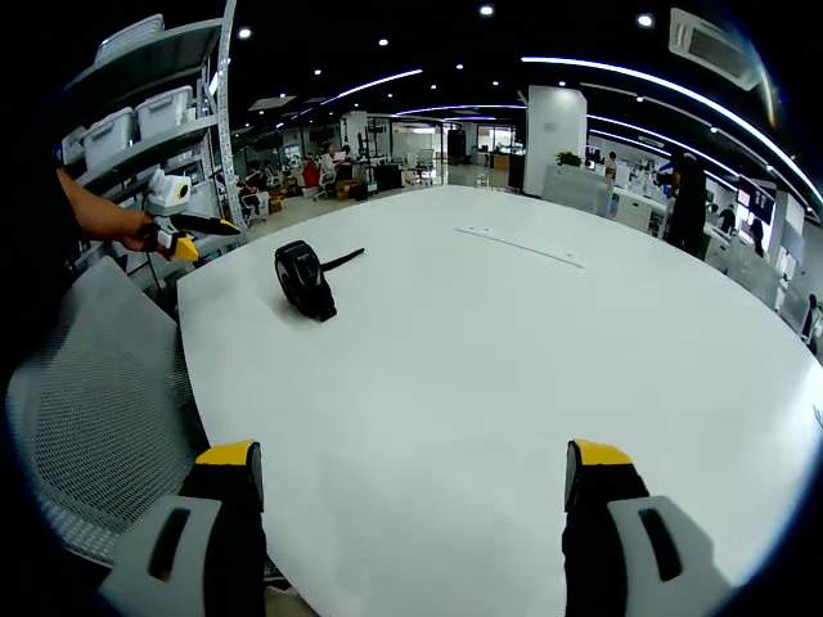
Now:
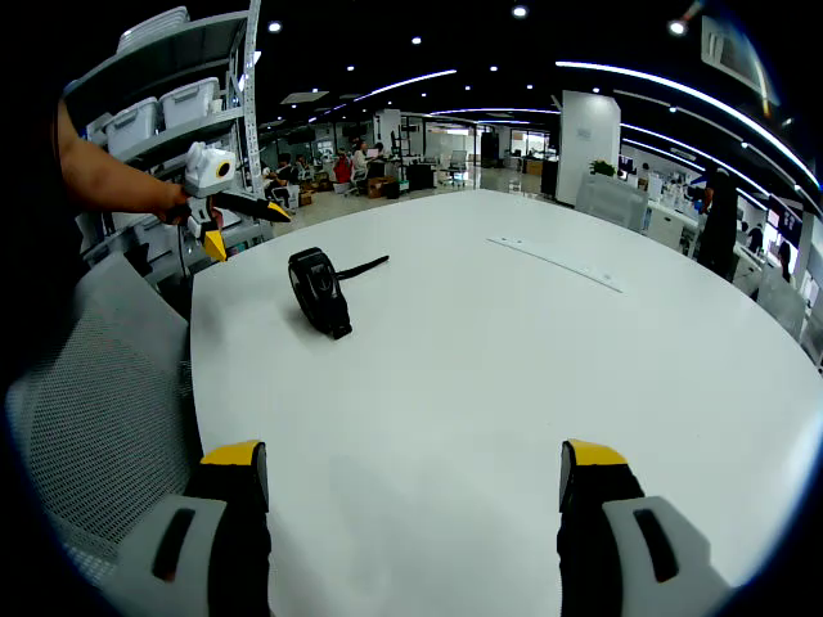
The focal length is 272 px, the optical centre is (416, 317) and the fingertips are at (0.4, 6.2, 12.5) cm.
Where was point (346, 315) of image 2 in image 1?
[331, 299]
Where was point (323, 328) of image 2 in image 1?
[309, 312]
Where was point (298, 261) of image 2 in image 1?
[285, 253]
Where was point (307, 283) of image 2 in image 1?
[294, 272]
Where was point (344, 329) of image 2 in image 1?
[330, 311]
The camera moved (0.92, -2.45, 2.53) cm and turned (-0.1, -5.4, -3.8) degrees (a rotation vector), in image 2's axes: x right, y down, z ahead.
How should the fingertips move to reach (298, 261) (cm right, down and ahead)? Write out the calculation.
In image 1: (285, 253)
Lens distortion: too large to triangulate
Depth: about 28.1 cm
Right of the camera: about -13.1 cm
Down from the camera: about -6.3 cm
Offset = (right, down, depth) - fingertips = (-13.1, -6.3, 28.1) - (0.4, 6.2, 12.5) = (-13.5, -12.5, 15.6) cm
If I closed now, would that point be between the fingertips? no
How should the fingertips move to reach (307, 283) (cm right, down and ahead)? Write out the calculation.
In image 1: (294, 272)
Lens distortion: too large to triangulate
Depth: about 27.9 cm
Right of the camera: about -11.8 cm
Down from the camera: about -3.7 cm
Offset = (right, down, depth) - fingertips = (-11.8, -3.7, 27.9) - (0.4, 6.2, 12.5) = (-12.2, -9.9, 15.4) cm
If I closed now, would that point be between the fingertips? no
